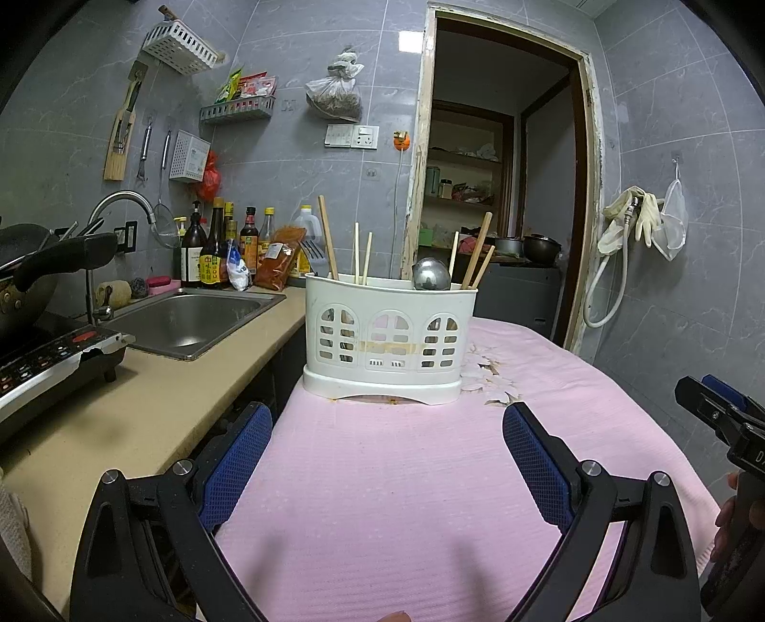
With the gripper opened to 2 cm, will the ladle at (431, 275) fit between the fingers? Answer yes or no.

No.

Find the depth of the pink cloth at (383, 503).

Around 17.3 cm.

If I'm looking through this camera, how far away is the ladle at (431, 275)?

Around 29.4 cm.

